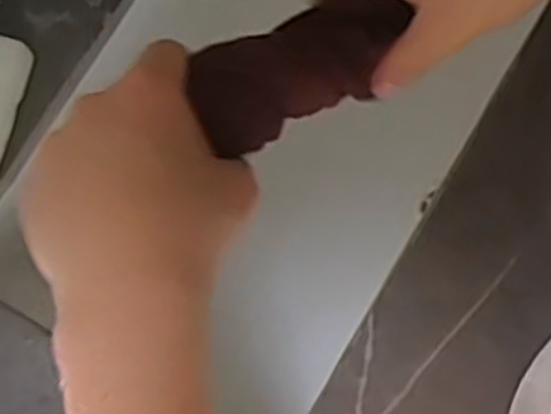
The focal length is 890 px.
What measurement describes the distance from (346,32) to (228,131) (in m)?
0.07

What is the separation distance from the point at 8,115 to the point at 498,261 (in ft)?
0.90

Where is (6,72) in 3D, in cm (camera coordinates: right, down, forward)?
(-14.3, -7.2, 46.7)

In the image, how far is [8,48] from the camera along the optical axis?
46.7cm

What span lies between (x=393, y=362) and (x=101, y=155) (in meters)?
0.24

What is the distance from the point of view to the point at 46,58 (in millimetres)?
490

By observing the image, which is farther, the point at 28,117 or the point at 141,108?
the point at 28,117

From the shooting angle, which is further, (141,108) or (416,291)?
(416,291)

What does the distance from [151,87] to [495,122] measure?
25.0 cm

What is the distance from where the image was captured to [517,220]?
480mm

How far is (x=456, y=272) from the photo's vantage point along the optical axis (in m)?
0.47

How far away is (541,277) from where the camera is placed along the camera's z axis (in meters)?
0.47

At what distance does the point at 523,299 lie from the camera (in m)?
0.47

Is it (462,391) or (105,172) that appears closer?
(105,172)

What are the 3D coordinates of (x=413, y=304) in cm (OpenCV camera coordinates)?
(7.2, 5.1, 46.9)

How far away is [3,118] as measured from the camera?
472 mm

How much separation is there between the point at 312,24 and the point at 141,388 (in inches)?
7.06

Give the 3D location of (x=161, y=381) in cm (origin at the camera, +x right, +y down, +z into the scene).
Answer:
(-3.3, 5.0, 25.5)

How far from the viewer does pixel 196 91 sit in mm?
316

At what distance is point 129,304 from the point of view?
0.26 m

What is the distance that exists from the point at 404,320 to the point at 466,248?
0.169 feet
